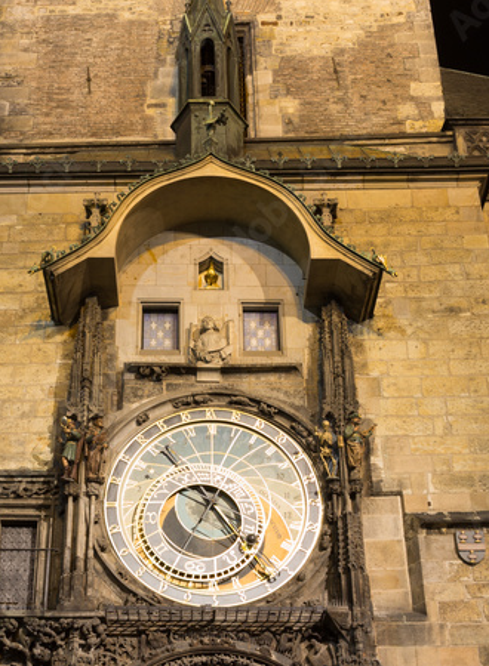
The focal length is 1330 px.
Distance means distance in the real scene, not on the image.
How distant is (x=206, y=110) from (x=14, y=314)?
3.51m

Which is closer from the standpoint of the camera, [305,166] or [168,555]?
[168,555]

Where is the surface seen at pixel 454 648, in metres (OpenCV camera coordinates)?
(1.96, 2.95, 12.86)

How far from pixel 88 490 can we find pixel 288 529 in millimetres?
2013

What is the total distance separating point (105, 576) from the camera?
13014mm

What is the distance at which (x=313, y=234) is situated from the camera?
1446cm

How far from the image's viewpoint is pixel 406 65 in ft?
59.0

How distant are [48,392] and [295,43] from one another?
6.64 meters

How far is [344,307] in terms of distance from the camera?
14838 mm

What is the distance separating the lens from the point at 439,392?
14506mm

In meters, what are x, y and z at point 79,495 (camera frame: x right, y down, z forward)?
(-1.64, 1.60, 13.28)

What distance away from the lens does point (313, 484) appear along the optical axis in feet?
44.6

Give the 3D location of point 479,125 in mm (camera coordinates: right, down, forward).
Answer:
(3345, -2972, 19070)

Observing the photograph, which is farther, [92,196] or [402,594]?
[92,196]

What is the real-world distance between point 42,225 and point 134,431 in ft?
11.0

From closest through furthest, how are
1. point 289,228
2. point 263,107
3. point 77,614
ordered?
point 77,614, point 289,228, point 263,107

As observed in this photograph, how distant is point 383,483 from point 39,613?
3.75 meters

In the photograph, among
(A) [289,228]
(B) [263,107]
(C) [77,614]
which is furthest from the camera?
(B) [263,107]

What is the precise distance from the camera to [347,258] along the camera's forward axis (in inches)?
562

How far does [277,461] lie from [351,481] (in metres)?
0.80

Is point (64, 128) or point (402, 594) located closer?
point (402, 594)

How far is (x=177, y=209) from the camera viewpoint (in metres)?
15.3

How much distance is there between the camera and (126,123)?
1751 centimetres
